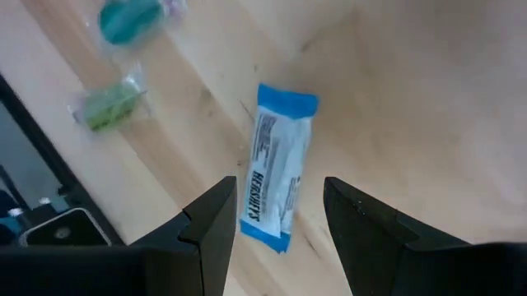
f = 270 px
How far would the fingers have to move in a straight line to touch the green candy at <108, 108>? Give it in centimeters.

14.4

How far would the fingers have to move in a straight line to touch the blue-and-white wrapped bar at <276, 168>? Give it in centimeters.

3.4

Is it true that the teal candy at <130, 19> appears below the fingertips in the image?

no

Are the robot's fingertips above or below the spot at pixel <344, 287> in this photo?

above

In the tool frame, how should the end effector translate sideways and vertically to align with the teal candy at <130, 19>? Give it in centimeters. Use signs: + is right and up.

(-9.0, 7.1)

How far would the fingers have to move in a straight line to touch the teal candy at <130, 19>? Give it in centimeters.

14.1

